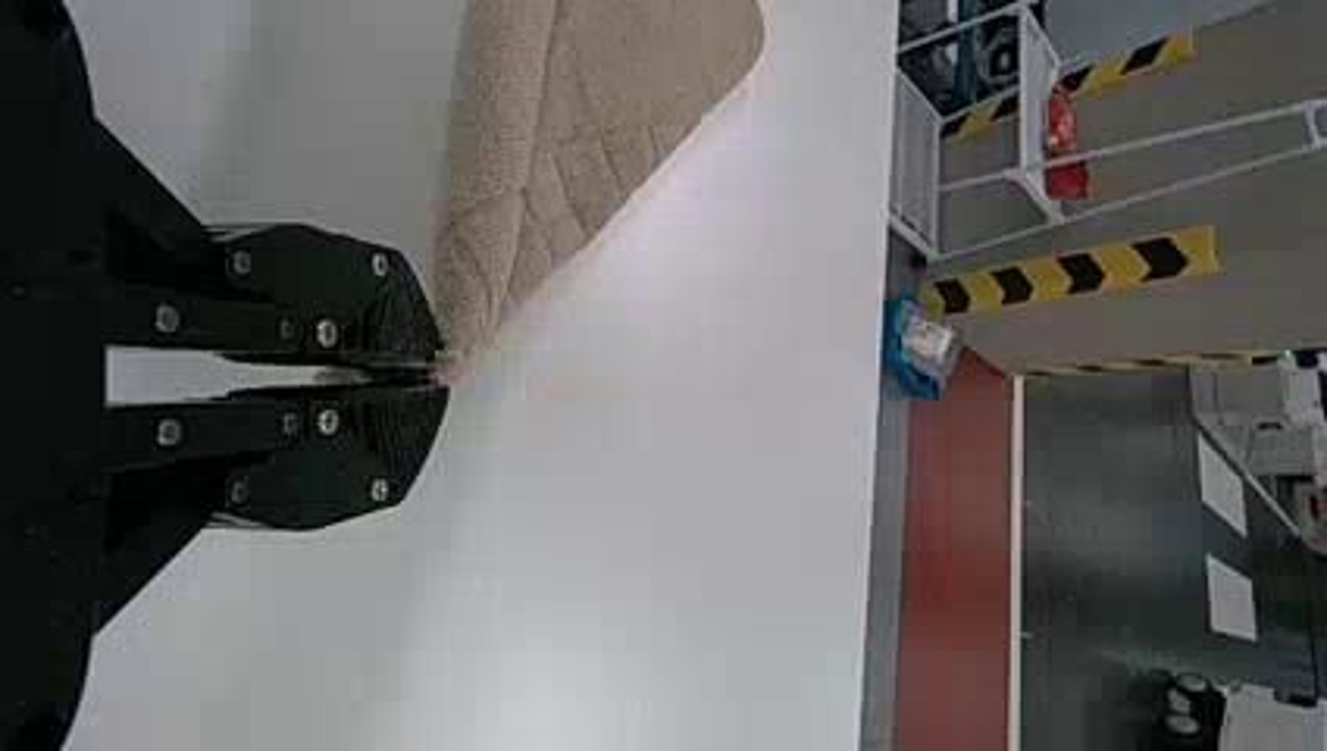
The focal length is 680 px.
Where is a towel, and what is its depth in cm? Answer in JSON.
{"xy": [580, 142], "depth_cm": 31.8}
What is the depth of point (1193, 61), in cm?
186.6
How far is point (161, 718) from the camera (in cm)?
19.7
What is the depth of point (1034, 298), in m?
2.046
